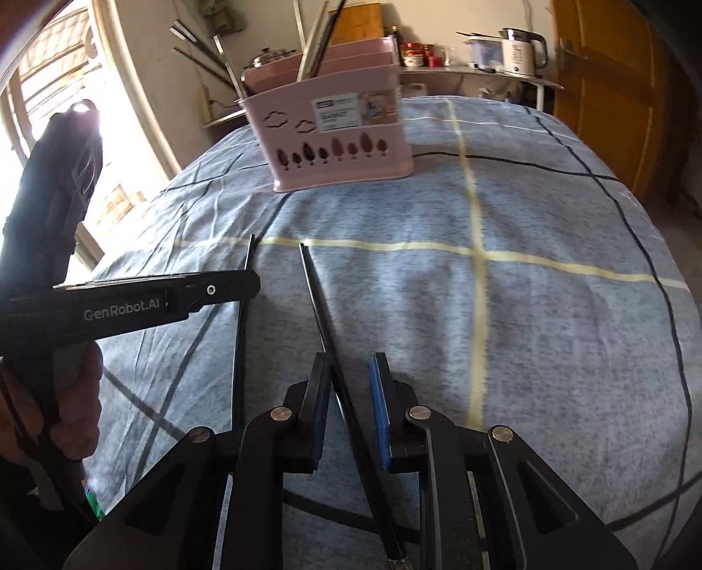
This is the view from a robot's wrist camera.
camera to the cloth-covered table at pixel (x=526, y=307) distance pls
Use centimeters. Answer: 12.5 centimeters
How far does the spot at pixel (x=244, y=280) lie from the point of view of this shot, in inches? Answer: 6.1 inches
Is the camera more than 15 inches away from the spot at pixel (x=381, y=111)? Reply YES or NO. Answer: NO
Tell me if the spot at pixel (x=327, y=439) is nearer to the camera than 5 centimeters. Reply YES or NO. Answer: NO
